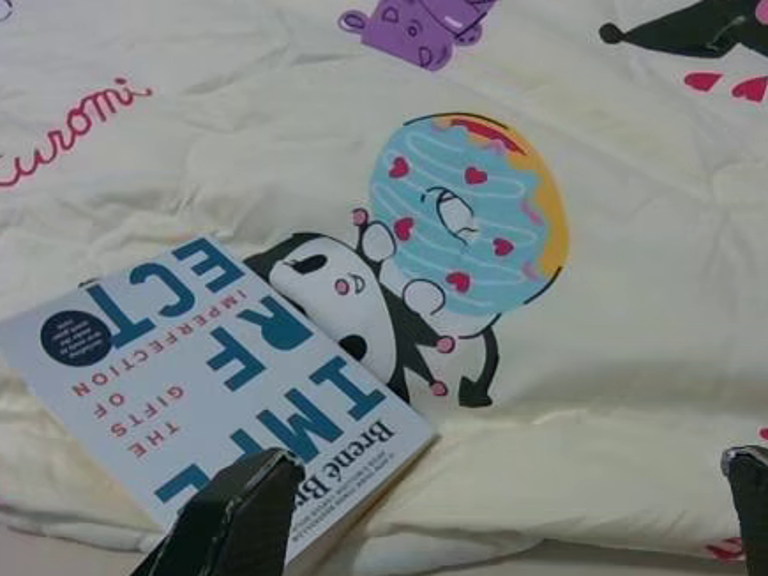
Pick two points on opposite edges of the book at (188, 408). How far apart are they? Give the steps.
Physical size ≈ 13.7 cm
Endpoints: (117, 480), (291, 306)
Size in the image = √((291 − 117)² + (480 − 306)²) = 246 px
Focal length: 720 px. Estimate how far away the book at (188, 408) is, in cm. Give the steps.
Depth = focal length × physical size / size in the image = 720 × 13.7 / 246 = 40.1 cm
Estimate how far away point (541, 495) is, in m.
0.36
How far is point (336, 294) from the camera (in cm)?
41.8
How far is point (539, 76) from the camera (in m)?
0.47
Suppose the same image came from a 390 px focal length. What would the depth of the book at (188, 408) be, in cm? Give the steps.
Depth = focal length × physical size / size in the image = 390 × 13.7 / 246 = 21.7 cm
